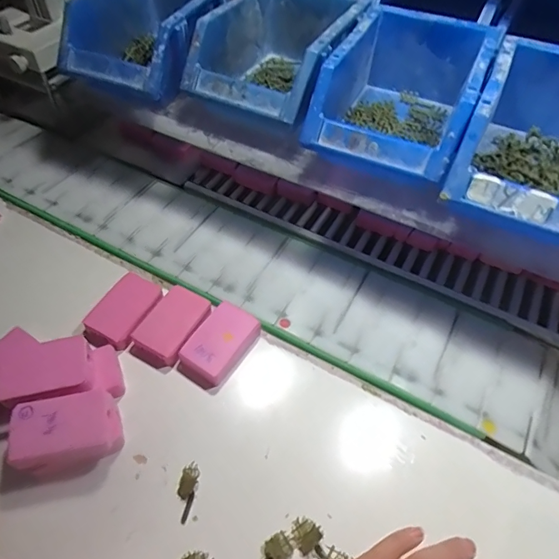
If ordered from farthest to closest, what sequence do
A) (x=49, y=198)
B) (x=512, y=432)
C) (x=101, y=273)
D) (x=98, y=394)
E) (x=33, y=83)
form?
(x=33, y=83) > (x=49, y=198) > (x=101, y=273) > (x=512, y=432) > (x=98, y=394)

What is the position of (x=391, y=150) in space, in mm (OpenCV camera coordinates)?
(90, -104, 361)

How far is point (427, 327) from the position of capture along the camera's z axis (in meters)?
0.42

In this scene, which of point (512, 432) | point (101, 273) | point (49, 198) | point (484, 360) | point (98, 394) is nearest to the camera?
point (98, 394)

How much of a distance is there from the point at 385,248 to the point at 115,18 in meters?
0.40

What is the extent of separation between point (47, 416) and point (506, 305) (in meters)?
0.43

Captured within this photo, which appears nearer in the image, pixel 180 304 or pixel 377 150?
pixel 377 150

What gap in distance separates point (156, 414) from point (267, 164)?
9.74 inches

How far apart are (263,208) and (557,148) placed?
29.4cm

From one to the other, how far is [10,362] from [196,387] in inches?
6.28

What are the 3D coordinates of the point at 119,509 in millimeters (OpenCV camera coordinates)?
(-121, 174, 319)

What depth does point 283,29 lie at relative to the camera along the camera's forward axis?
51.1cm

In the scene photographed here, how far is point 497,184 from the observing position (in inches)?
13.03

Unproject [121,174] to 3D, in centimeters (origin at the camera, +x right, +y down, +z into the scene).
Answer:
(-20.5, -13.6, 55.6)

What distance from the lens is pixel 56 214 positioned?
0.51m

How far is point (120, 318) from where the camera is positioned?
0.40m

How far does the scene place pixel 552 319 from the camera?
447 millimetres

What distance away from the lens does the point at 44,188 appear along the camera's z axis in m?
0.53

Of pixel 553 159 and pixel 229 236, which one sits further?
pixel 229 236

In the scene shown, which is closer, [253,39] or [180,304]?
[180,304]

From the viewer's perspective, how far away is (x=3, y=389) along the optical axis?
0.34 m

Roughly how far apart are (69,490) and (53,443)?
0.157ft

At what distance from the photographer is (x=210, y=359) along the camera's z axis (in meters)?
0.38
